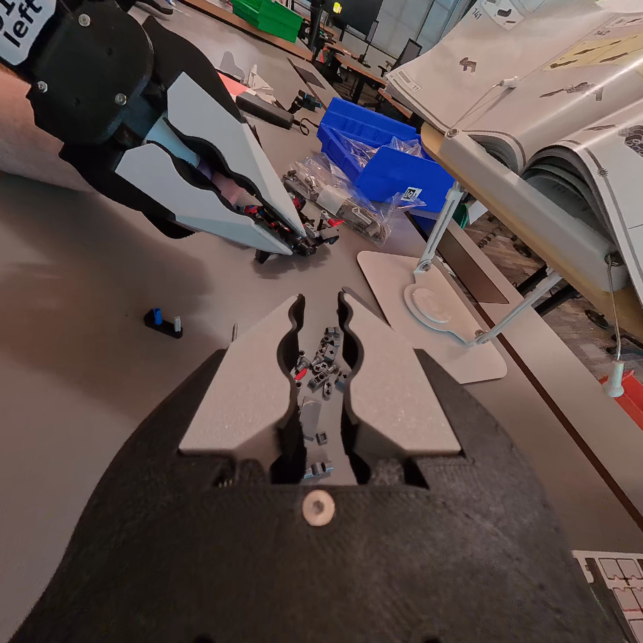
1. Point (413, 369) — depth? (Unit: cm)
Point (413, 369) sits about 8.6cm away.
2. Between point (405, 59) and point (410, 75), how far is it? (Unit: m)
It's about 5.552m.
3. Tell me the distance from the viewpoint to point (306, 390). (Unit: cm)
Roughly 24.0cm.
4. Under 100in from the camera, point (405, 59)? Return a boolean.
false
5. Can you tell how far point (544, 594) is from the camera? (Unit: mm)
Its depth is about 40mm.
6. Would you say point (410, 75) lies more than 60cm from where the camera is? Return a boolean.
false
